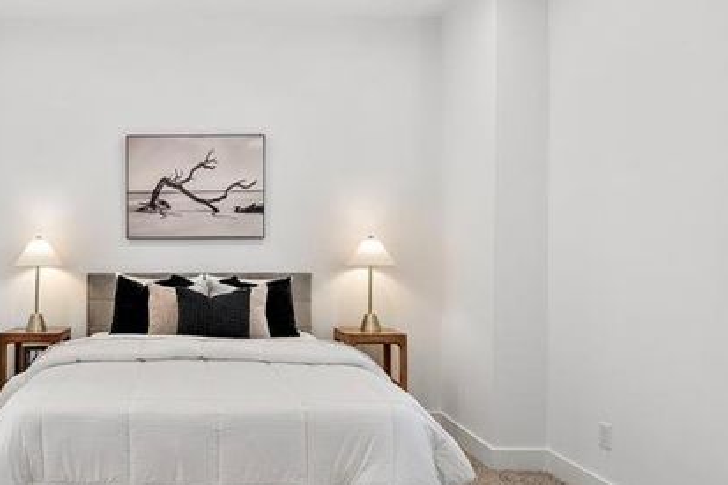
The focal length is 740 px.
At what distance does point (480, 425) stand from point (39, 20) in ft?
11.9

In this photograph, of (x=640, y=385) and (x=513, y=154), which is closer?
(x=640, y=385)

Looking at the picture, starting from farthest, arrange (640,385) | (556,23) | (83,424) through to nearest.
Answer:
(556,23), (640,385), (83,424)

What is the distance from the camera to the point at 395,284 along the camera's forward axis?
497 cm

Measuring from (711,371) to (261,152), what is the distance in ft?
8.93

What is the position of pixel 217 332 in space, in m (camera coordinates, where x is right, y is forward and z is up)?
(-0.81, 4.01, -0.49)

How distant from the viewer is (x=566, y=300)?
13.3 ft

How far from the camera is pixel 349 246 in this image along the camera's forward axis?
4.90 m

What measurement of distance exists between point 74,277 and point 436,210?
7.75 ft

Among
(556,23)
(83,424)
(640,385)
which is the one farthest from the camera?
(556,23)

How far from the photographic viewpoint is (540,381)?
4.26 metres

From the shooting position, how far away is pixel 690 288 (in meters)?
3.20

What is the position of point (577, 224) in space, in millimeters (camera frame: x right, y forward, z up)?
(993, 3982, 85)

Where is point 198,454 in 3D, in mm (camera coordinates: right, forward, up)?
(-532, 2324, -678)

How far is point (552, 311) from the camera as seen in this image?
4200 millimetres

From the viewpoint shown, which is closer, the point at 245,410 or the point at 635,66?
the point at 245,410

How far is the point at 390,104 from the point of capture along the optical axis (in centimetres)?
496

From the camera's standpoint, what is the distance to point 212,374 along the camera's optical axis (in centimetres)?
295

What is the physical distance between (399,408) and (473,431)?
205cm

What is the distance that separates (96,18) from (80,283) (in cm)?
170

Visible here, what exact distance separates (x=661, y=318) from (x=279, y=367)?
1551 mm

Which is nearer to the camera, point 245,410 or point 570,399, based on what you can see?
point 245,410

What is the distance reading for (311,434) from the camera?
7.94 feet
